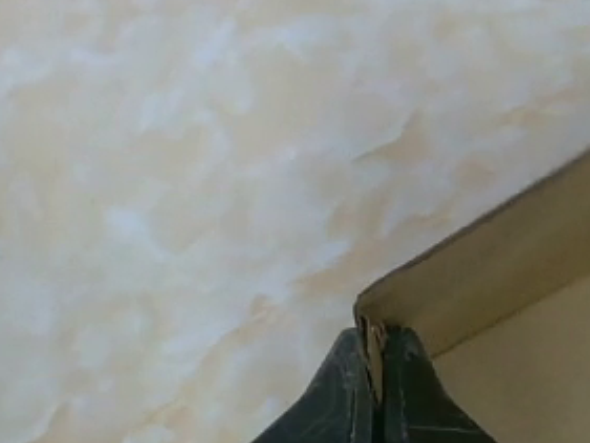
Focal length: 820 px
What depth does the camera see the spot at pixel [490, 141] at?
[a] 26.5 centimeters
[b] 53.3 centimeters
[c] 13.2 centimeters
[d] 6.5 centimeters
[a]
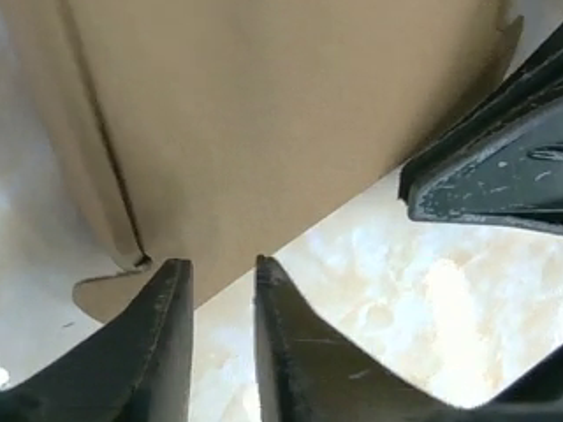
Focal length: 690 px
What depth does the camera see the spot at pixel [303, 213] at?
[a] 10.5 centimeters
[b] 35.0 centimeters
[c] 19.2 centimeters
[c]
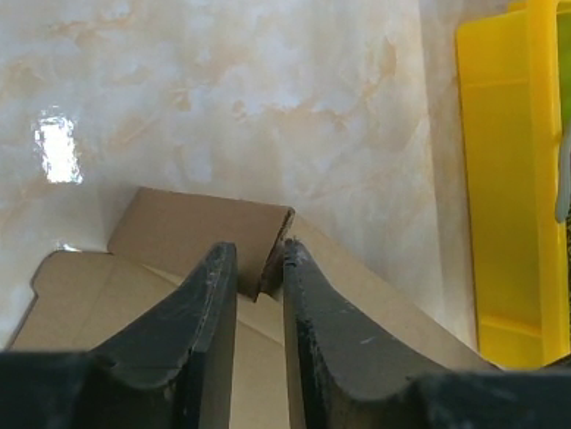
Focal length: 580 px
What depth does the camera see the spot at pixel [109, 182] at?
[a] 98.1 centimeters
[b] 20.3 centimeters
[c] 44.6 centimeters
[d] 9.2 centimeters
[b]
